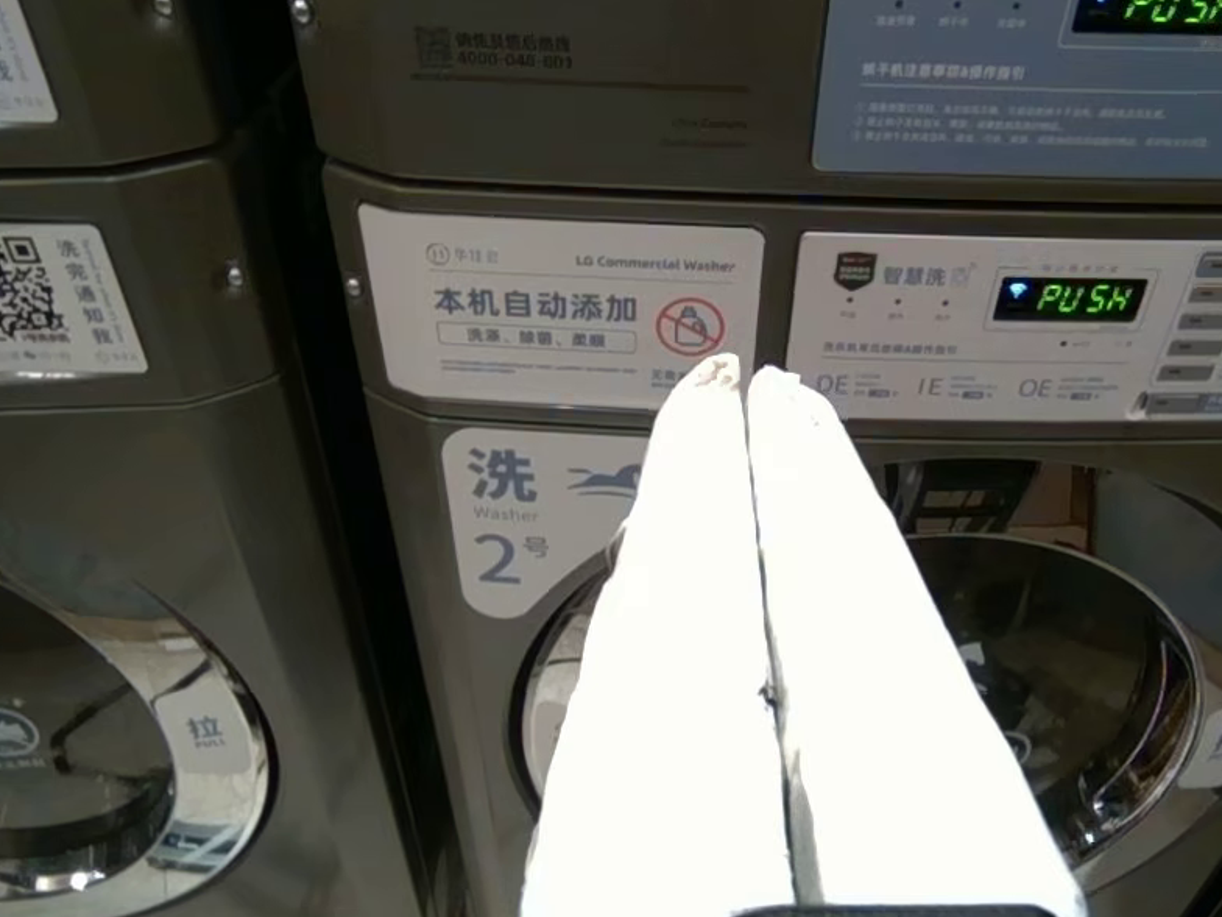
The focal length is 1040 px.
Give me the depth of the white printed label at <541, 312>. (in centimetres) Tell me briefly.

The distance from the camera to the white printed label at <541, 312> is 50.1 centimetres.

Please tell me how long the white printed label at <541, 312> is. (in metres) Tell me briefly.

A ruler laid along the white printed label at <541, 312> would read about 0.187 metres.

